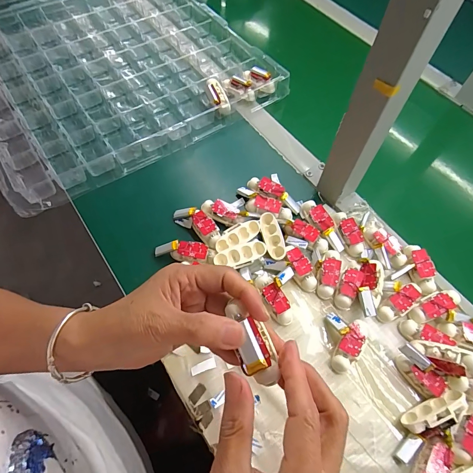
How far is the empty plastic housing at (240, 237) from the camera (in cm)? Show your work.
Edges: (215, 243), (260, 227)
Physical span ≈ 5.9 cm
Span in the image = √((260 - 215)² + (243 - 227)²) = 48 px
Focal length ≈ 320 px
Distance = focal length × physical span / span in the image = 320 × 5.9 / 48 = 39.3 cm
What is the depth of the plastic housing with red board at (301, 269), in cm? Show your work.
Edges: (293, 247), (310, 292)
Physical span ≈ 6.0 cm
Span in the image = √((310 - 293)² + (292 - 247)²) = 48 px
Distance = focal length × physical span / span in the image = 320 × 6.0 / 48 = 40.0 cm
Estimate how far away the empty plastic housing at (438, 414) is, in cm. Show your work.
Edges: (402, 425), (465, 395)
Physical span ≈ 7.0 cm
Span in the image = √((465 - 402)² + (425 - 395)²) = 70 px
Distance = focal length × physical span / span in the image = 320 × 7.0 / 70 = 32.0 cm
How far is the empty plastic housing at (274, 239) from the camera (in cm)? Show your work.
Edges: (264, 212), (281, 259)
Physical span ≈ 6.4 cm
Span in the image = √((281 - 264)² + (259 - 212)²) = 50 px
Distance = focal length × physical span / span in the image = 320 × 6.4 / 50 = 41.0 cm
